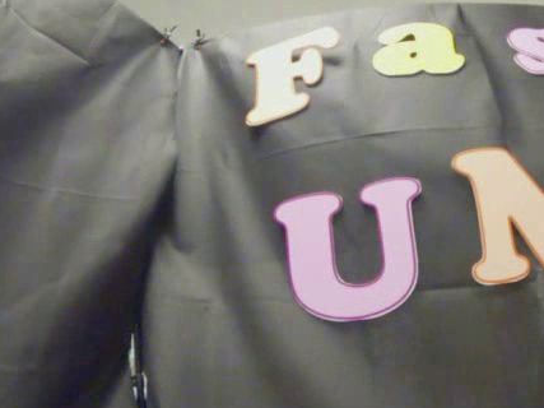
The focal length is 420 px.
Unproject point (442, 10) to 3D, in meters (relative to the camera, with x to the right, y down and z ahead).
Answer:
(0.419, -0.664, 1.013)

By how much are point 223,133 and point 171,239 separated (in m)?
0.323

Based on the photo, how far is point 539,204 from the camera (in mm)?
657

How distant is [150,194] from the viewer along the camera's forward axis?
939 millimetres

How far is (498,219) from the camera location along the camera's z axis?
67.3cm

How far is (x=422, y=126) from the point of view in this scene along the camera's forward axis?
2.705ft

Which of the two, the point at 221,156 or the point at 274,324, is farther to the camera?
the point at 221,156

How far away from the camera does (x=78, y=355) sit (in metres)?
0.681

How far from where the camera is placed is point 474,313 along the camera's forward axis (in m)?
0.630

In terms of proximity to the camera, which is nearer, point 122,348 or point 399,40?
point 122,348

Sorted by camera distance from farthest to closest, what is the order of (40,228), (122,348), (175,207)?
(175,207)
(122,348)
(40,228)

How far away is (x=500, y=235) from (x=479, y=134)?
258 millimetres

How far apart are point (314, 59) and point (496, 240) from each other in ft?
2.262

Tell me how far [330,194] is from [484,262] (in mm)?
340

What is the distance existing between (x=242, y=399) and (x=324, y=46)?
3.198ft

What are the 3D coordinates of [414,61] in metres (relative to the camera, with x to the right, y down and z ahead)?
(0.310, -0.408, 0.920)

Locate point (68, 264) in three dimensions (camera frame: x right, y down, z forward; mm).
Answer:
(-391, 102, 715)

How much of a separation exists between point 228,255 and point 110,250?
9.97 inches

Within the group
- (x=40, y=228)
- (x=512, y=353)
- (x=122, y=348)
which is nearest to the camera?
(x=512, y=353)

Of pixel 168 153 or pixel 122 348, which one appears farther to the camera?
pixel 168 153

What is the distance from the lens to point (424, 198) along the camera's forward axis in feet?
2.469

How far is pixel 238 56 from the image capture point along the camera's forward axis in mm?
1156

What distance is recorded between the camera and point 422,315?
2.182 ft
